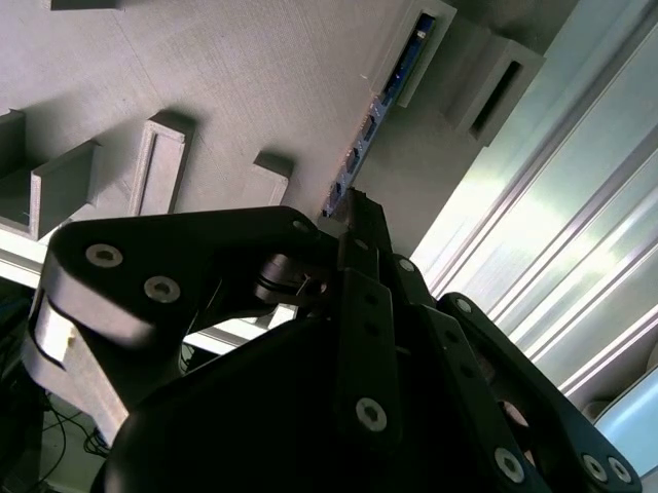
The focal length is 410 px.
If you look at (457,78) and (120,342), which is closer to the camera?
(120,342)

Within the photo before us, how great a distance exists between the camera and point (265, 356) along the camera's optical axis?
0.07 m

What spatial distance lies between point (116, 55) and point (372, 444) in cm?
17.8

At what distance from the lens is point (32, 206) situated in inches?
6.38

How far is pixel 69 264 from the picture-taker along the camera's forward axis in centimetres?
7.1

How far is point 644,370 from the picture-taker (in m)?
0.25

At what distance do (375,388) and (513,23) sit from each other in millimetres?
150

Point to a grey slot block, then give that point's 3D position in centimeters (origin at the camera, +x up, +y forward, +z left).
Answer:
(421,70), at (6.1, 14.1, -3.3)

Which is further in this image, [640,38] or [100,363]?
[640,38]

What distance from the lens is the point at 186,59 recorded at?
166 millimetres

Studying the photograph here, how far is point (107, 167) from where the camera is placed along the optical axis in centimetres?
19.4

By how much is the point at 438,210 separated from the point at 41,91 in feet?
0.61

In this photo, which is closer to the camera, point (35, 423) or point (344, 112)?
point (344, 112)

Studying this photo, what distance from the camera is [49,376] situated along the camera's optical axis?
8.0 centimetres

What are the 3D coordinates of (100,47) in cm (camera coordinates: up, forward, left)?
(8.1, 16.5, 9.3)

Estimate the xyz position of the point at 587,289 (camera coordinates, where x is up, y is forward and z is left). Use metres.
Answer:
(-0.025, 0.222, -0.143)

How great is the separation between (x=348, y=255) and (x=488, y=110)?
0.09 meters

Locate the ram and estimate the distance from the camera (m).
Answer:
(375, 115), 0.155 m

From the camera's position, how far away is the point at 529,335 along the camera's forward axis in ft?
0.79
